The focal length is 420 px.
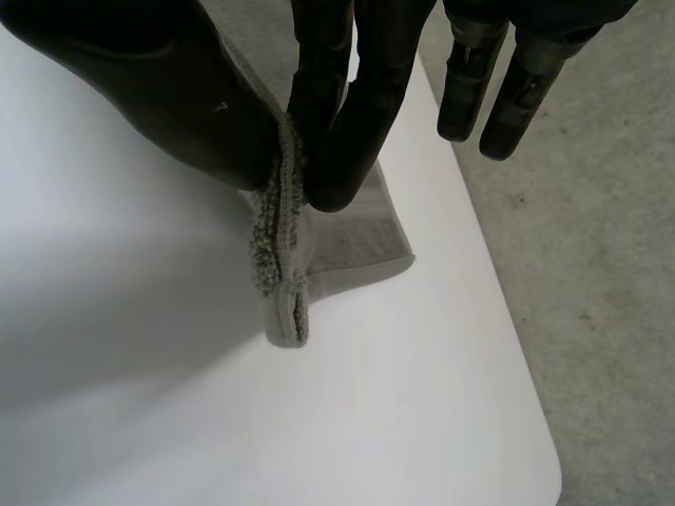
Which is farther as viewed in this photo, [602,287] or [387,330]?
[602,287]

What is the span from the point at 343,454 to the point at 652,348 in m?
0.495

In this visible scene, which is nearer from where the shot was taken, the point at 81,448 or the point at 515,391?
the point at 81,448

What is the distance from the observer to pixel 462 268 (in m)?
0.618

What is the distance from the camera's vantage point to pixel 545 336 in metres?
0.660

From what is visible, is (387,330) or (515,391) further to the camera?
(515,391)

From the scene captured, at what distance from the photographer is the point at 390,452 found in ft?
1.243

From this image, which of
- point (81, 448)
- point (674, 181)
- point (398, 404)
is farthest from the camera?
point (674, 181)

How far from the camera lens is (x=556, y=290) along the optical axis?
645 mm

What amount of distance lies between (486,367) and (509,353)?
92 mm

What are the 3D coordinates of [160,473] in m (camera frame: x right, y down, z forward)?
(-0.105, 0.136, 0.249)

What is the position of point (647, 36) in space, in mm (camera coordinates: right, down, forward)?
(422, -287, 555)

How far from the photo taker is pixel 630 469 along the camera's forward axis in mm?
598

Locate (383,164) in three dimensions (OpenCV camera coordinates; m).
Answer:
(0.064, -0.110, 0.541)

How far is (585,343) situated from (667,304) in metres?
0.118

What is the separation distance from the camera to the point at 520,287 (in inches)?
26.75

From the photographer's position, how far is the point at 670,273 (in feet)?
1.820

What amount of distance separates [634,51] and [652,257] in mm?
285

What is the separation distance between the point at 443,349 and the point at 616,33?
0.503 m

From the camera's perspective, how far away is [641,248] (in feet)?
1.878

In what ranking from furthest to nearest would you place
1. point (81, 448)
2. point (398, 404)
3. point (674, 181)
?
1. point (674, 181)
2. point (398, 404)
3. point (81, 448)

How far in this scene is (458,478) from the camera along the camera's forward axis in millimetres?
443

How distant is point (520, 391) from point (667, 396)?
185mm
